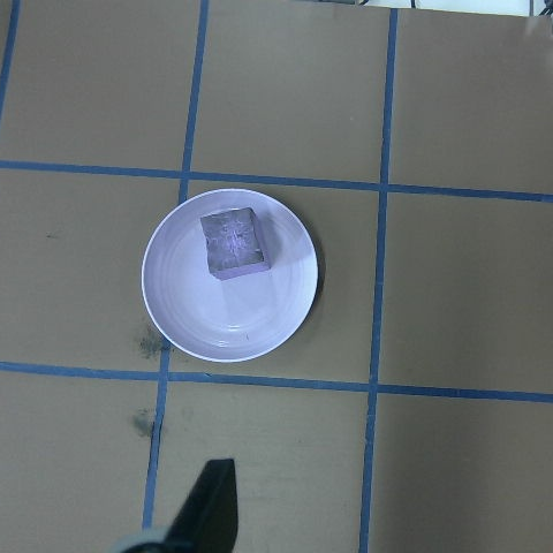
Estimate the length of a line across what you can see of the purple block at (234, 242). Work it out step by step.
Real size ≈ 5.8 cm
Edge pixels: (207, 249), (261, 237)
Size in pixels = √((261 − 207)² + (249 − 237)²) = 55 px
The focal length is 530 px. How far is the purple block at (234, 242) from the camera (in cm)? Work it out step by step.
Depth = focal length × real size / size in pixels = 530 × 5.8 / 55 = 55.9 cm
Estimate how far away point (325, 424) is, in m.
0.608
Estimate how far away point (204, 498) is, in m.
0.122
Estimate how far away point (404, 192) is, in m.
0.648
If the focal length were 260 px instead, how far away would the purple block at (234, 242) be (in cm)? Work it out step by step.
Depth = focal length × real size / size in pixels = 260 × 5.8 / 55 = 27.4 cm
